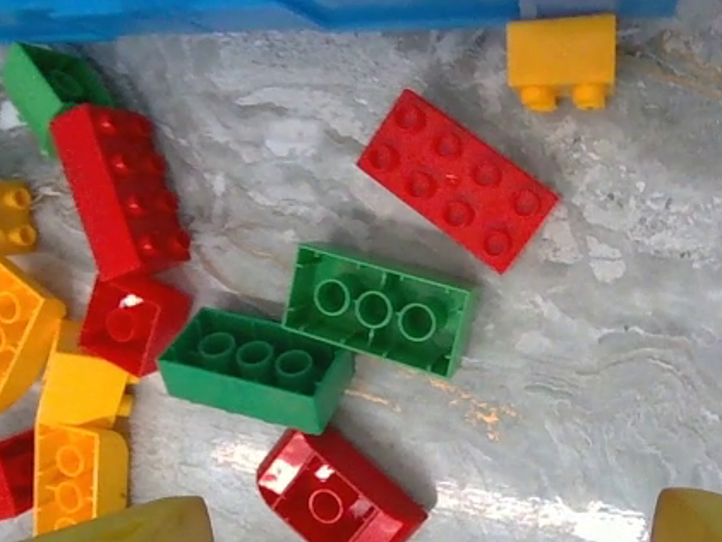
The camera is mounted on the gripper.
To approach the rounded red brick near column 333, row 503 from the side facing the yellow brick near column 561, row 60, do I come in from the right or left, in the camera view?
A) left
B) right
B

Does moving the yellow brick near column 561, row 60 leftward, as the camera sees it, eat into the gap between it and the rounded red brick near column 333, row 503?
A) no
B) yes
B

